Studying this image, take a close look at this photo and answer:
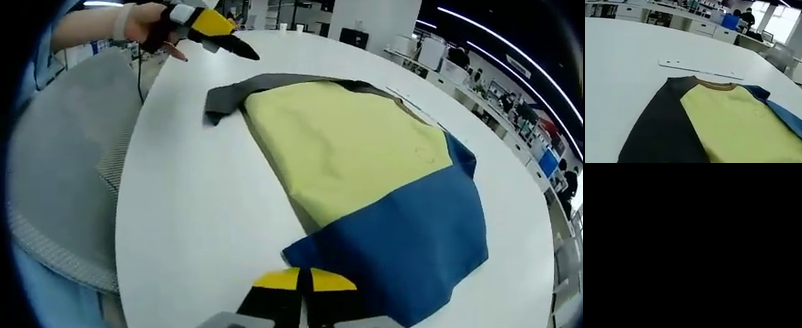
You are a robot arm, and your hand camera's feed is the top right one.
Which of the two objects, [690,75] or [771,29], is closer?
[690,75]

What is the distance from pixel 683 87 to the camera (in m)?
0.35

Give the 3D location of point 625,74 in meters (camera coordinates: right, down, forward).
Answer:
(-0.165, -0.020, 0.347)

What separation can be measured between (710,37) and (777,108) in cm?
214.1

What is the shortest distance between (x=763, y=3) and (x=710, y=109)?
7.01 meters

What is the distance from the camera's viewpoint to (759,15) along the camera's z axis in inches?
229.74

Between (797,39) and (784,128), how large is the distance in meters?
4.43

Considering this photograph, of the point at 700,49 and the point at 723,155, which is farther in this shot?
the point at 700,49

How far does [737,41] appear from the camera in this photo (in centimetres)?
269.4

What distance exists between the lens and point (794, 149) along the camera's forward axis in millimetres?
234

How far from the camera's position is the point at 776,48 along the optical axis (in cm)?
259.9

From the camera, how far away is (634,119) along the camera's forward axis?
0.782 ft

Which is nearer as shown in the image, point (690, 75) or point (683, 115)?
point (683, 115)

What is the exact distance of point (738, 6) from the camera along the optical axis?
20.179 ft

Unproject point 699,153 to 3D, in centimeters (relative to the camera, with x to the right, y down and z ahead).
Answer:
(0.3, 8.9, 18.0)

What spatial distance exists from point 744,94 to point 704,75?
0.13 metres

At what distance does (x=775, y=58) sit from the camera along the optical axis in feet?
8.34

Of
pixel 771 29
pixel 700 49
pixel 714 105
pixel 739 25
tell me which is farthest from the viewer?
pixel 771 29

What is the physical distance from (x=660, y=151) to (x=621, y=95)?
0.15 m

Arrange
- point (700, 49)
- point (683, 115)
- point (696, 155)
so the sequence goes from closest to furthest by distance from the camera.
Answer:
point (696, 155), point (683, 115), point (700, 49)

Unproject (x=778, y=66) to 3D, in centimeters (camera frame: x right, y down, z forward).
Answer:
(148.8, -29.9, 248.0)

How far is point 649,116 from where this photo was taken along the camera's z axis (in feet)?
0.80

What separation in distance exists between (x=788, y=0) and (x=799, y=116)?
19.153 feet
